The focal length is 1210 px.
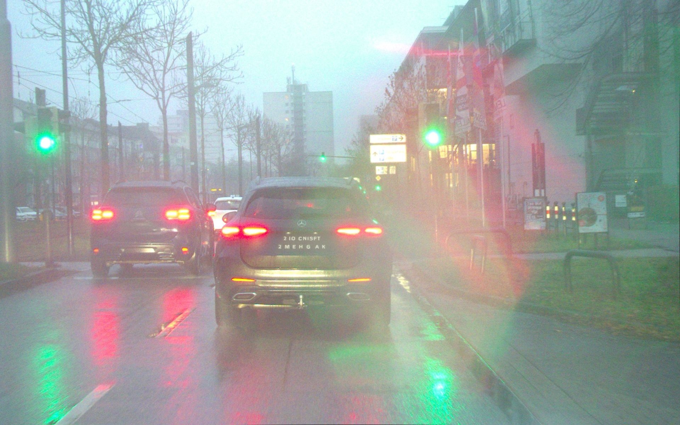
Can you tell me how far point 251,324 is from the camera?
1183cm

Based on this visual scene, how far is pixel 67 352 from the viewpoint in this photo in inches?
442

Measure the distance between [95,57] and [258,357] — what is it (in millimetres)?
24234

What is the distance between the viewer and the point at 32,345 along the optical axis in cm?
1169

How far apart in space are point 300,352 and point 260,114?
7.66 feet

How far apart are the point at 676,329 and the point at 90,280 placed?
451 inches

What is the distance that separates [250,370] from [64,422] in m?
4.17

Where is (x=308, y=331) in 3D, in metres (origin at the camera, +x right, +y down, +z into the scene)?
(-0.29, 1.19, 11.85)

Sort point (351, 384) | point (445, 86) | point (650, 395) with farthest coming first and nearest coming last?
point (445, 86) → point (351, 384) → point (650, 395)

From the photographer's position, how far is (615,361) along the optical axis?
10155 mm

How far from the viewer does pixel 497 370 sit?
992 centimetres

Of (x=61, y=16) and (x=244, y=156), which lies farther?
(x=61, y=16)

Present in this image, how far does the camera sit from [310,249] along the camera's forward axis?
11894 mm

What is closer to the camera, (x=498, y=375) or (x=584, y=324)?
(x=498, y=375)

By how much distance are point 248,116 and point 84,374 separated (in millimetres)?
3283

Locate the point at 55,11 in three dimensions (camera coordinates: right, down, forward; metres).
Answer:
(-7.67, -5.29, 32.90)

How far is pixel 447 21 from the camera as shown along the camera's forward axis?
65845mm

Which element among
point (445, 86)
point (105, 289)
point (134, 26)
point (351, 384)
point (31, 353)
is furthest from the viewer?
point (445, 86)

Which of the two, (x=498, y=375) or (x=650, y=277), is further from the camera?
(x=650, y=277)

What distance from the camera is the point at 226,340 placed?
11826mm

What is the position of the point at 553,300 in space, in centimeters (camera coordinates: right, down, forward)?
(252, 106, 1416)

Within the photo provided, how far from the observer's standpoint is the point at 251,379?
11.8 m

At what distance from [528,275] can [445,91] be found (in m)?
49.1
